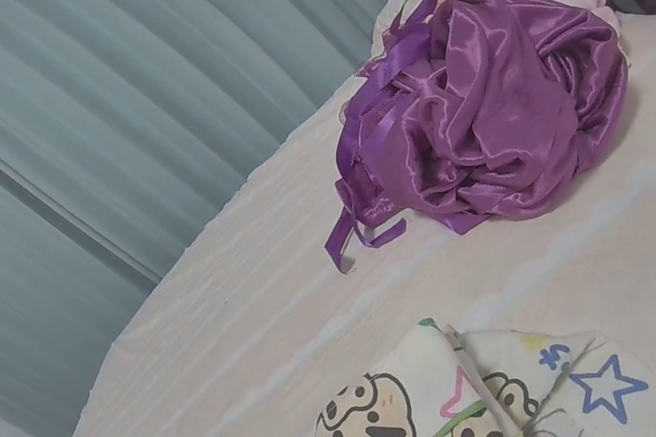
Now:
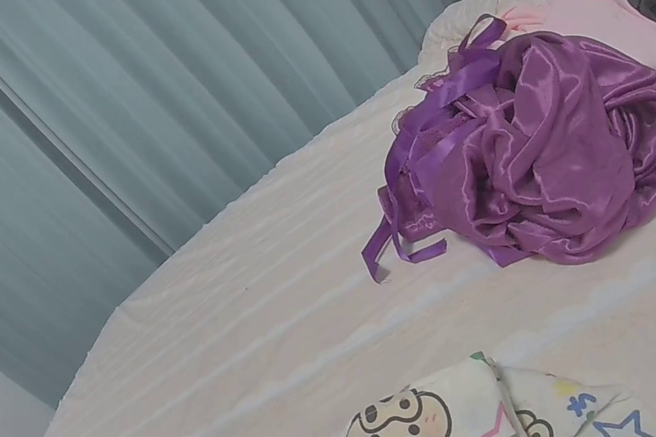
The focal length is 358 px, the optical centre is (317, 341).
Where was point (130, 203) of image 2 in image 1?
[112, 238]
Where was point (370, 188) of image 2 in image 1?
[331, 183]
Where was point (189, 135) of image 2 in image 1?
[159, 163]
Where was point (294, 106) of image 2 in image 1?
[258, 120]
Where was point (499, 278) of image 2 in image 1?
[458, 246]
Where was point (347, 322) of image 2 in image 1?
[318, 317]
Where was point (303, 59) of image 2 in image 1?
[259, 72]
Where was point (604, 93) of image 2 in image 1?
[536, 42]
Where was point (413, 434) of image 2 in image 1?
[373, 422]
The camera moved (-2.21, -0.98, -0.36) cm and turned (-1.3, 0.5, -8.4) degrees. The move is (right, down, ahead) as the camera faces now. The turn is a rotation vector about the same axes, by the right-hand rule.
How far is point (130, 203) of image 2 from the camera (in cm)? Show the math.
Same point in image 1: (112, 238)
Lens distortion: too large to triangulate
Depth ≈ 139.2 cm
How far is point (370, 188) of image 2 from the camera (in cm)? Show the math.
Same point in image 1: (331, 183)
Lens distortion: too large to triangulate
Depth ≈ 43.7 cm
